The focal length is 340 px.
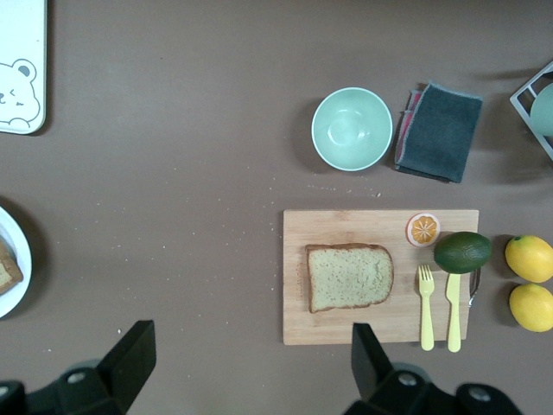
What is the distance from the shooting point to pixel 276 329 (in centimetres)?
59.3

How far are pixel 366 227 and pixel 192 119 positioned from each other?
0.333m

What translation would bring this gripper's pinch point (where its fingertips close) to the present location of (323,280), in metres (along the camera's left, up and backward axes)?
(-0.084, -0.057, -0.383)

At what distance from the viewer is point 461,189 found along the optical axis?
564mm

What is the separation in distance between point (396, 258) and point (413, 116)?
0.769 feet

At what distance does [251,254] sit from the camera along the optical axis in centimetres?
56.9

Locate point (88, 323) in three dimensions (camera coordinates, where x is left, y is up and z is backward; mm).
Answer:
(331, -200, -577)

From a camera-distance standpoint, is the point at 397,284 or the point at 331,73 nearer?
the point at 331,73

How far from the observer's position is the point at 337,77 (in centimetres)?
52.9

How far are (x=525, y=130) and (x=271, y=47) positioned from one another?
0.441 m

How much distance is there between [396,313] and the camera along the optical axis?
1.905ft

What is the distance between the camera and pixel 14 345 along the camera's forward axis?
578mm

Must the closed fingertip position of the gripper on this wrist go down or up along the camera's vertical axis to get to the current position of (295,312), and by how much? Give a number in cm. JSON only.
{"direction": "down", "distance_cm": 11.8}

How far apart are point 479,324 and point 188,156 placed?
1.947ft

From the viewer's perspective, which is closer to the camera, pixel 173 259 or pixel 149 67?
pixel 149 67

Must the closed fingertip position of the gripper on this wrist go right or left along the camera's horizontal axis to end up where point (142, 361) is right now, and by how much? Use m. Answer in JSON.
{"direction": "left", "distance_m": 0.045}

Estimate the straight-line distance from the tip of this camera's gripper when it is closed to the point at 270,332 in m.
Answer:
0.458

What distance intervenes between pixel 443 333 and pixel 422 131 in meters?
0.354

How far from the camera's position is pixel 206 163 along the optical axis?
0.542m

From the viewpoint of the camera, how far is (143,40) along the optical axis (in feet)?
1.674

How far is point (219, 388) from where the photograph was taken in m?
0.607

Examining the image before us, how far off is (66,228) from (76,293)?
0.373 feet

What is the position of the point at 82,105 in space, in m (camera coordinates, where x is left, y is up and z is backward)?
(0.308, 0.162, -0.521)

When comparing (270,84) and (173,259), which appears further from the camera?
(173,259)

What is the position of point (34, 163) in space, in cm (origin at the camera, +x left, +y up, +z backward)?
(39.1, 7.2, -53.2)
